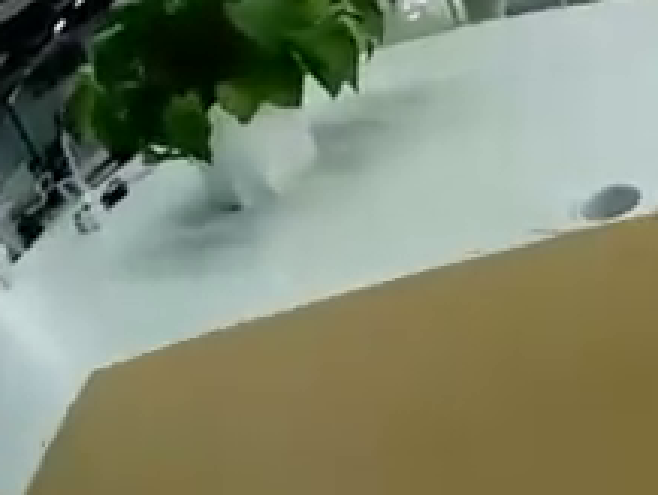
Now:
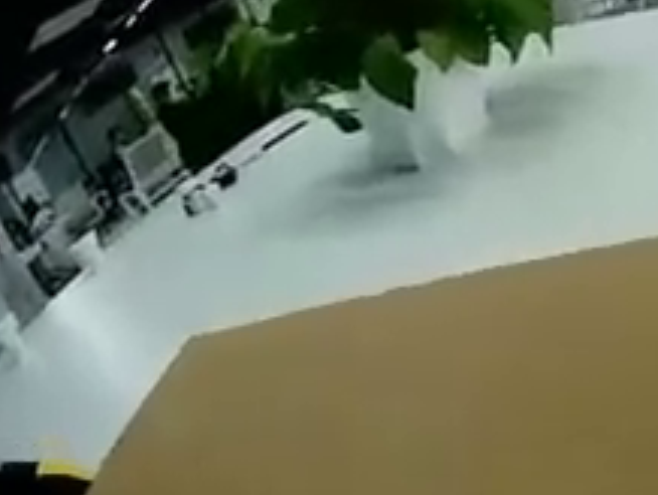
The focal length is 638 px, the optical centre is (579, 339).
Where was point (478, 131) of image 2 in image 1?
[302, 165]
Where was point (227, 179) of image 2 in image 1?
[116, 196]
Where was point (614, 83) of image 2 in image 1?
[438, 109]
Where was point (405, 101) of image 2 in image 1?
[204, 154]
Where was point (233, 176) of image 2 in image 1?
[123, 193]
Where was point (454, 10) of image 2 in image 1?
[253, 59]
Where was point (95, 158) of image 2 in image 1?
[42, 140]
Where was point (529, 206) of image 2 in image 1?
[298, 268]
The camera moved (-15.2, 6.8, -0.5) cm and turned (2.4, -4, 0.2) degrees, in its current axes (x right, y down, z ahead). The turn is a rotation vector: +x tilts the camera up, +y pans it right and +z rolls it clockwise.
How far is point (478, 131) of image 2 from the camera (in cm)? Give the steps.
Same point in image 1: (302, 165)
Lens distortion: too large to triangulate
Depth by eye ~ 69.3 cm
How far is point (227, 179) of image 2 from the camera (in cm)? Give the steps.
Same point in image 1: (116, 196)
Lens distortion: too large to triangulate
Depth by eye ~ 111.6 cm
